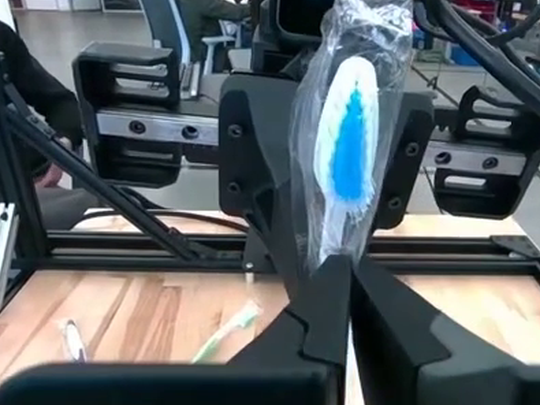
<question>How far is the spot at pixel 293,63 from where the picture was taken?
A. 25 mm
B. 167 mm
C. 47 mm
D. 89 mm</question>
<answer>B. 167 mm</answer>
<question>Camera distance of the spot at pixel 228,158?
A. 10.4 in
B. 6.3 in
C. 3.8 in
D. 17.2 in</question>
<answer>B. 6.3 in</answer>
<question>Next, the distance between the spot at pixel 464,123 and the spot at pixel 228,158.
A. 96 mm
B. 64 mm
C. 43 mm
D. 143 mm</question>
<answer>A. 96 mm</answer>
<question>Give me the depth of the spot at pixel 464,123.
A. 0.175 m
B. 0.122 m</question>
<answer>A. 0.175 m</answer>
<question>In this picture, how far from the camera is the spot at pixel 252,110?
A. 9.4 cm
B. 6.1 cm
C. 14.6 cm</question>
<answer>C. 14.6 cm</answer>
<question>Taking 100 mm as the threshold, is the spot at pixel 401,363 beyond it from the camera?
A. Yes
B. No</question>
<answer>B. No</answer>
